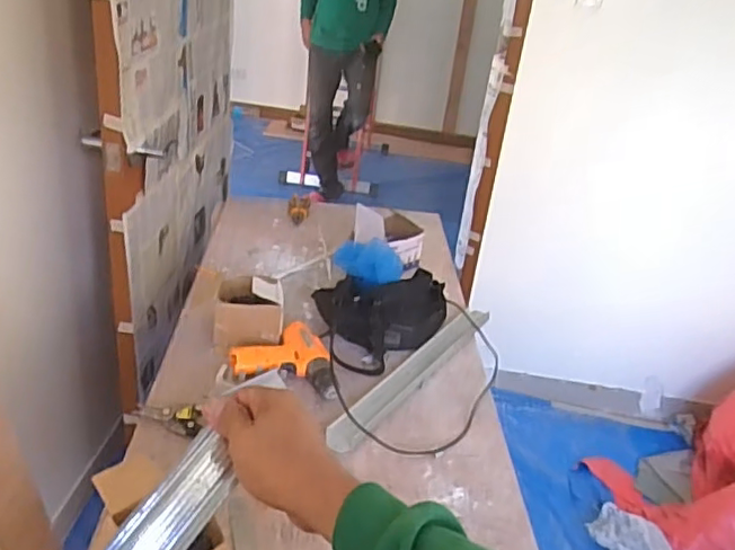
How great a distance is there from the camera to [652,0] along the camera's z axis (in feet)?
5.564

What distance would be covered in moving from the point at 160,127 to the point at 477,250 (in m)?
1.034

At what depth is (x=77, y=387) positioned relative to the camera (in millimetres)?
1537

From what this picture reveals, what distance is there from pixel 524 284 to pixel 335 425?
1.330 meters

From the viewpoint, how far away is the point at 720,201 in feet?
6.241

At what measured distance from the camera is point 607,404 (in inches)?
89.81

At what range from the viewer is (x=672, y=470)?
1.982m

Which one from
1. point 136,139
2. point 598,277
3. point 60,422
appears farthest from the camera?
point 598,277

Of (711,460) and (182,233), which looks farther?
(711,460)

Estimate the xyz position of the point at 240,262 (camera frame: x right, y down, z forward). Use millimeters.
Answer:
(-284, -29, 1515)

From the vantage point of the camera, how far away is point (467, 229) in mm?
2037

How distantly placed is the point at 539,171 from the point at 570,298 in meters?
0.440

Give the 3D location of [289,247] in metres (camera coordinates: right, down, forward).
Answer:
(-0.183, -0.065, 1.585)

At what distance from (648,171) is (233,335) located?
4.483 ft

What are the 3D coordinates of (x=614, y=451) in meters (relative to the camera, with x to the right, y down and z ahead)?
(0.754, 0.538, 2.065)

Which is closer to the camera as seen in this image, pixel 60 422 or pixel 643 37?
pixel 60 422

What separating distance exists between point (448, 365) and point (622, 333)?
1.170 m

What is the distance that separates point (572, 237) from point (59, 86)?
1534mm

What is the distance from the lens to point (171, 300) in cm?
160.7

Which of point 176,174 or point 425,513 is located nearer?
point 425,513

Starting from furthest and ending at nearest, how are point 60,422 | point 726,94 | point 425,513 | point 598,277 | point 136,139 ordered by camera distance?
point 598,277 > point 726,94 > point 60,422 > point 136,139 > point 425,513

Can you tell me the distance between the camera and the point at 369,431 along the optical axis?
107.5cm

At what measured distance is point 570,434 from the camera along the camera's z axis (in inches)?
82.05
